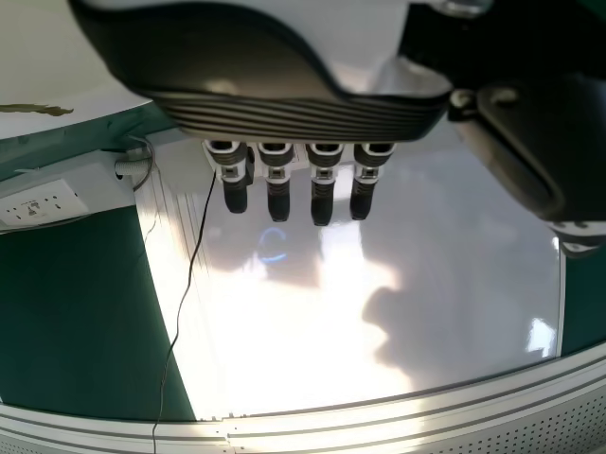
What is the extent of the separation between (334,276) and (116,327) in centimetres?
36.9

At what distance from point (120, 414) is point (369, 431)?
1.487 feet

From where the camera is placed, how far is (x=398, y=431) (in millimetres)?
546

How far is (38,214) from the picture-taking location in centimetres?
48.8

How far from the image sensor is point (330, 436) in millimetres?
550

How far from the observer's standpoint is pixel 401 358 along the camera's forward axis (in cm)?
52.9

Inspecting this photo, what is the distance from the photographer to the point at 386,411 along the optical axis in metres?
0.541

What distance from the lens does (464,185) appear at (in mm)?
489

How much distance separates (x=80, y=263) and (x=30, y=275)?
0.130 m

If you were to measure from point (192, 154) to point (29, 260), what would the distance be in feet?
1.243

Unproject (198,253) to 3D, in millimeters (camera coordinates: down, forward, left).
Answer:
(53, 516, 159)

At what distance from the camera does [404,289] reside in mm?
513

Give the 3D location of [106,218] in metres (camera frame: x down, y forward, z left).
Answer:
(0.003, 0.519, 0.311)

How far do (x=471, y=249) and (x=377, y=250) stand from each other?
13.9 centimetres

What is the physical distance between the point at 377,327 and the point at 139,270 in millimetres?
367

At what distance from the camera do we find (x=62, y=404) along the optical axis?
0.588 m

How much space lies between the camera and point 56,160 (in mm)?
455

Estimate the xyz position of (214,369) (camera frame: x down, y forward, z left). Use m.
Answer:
(0.241, 0.544, 0.150)
